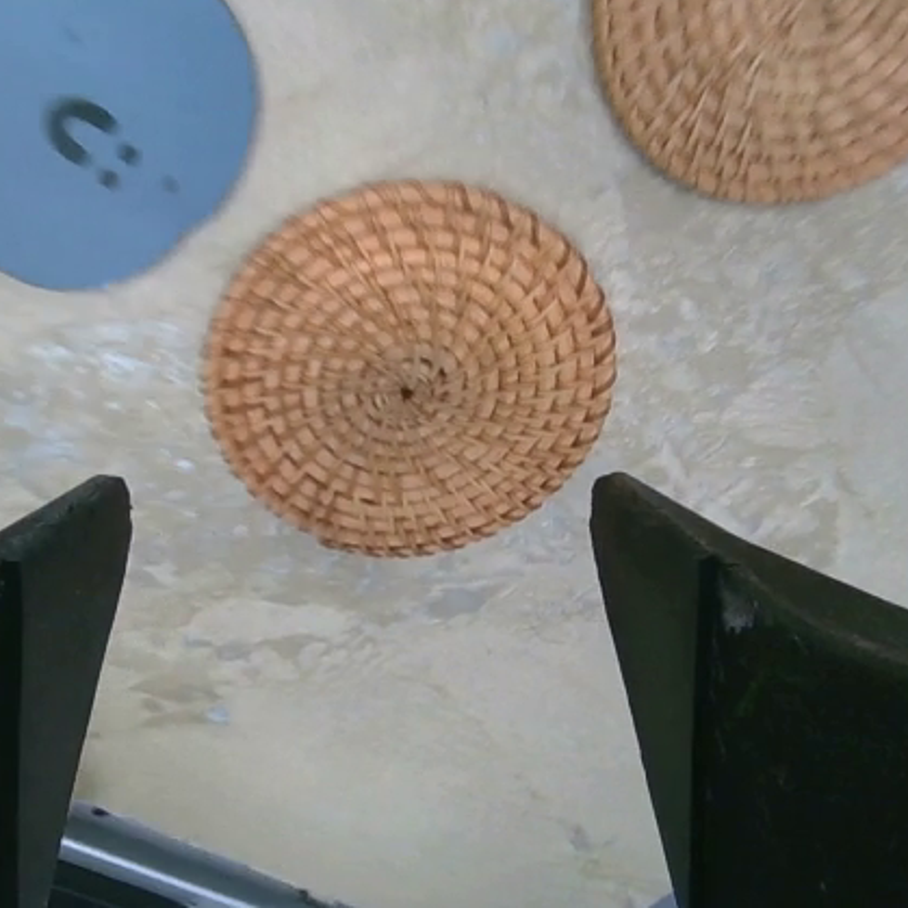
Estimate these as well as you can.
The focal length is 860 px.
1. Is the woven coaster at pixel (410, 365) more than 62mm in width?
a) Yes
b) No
a) Yes
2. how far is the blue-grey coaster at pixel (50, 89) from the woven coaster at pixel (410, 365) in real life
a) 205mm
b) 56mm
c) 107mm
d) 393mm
c) 107mm
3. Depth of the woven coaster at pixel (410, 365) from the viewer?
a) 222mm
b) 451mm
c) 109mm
a) 222mm
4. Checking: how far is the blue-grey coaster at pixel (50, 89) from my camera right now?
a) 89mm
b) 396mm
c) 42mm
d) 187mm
d) 187mm
